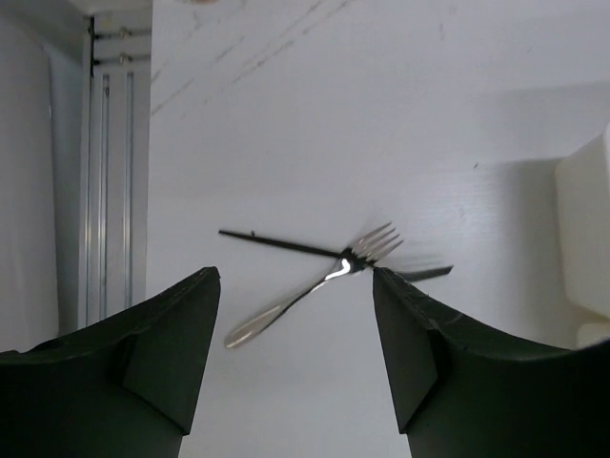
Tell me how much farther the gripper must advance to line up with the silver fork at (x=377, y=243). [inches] 5.0
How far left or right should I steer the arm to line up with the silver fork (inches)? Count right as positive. 2.8
